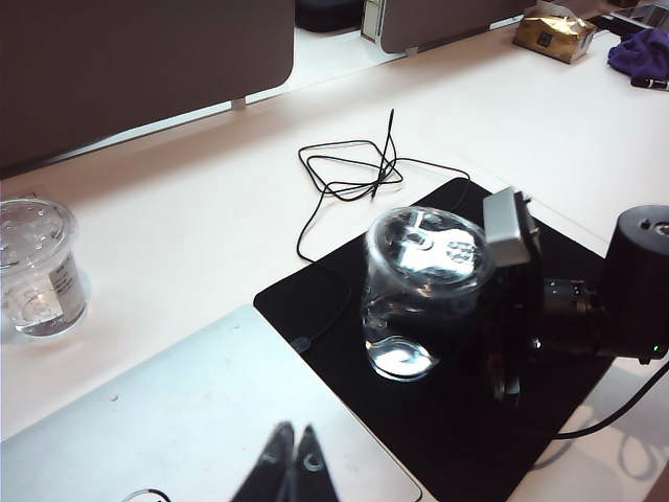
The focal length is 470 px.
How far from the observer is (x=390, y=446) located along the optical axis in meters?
0.389

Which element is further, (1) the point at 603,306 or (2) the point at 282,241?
(2) the point at 282,241

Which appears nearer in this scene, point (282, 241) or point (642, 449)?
point (642, 449)

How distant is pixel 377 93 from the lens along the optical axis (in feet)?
2.739

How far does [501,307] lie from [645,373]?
216mm

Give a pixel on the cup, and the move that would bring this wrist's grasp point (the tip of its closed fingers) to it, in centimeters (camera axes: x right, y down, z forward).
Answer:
[418, 303], offset (6.4, -0.1, 24.9)

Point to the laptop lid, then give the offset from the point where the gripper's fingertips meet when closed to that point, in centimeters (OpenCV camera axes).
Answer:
(157, 429), offset (-13.4, 9.9, 27.3)

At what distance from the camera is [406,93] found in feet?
2.766

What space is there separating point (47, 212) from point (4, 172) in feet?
0.913

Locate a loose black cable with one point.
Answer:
(383,177)

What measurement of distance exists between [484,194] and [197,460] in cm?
47.7

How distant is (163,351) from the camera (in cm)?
41.5

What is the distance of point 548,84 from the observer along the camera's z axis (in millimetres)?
914

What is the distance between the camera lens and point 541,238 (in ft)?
1.928

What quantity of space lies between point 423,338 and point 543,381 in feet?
0.491

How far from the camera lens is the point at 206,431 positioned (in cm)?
37.0

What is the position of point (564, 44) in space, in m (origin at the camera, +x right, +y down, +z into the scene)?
(0.452, -0.424, 0.972)

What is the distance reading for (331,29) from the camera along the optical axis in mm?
1014

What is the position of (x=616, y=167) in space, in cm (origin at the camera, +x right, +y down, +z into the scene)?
(41.2, -12.8, 72.1)

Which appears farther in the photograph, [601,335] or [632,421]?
[632,421]
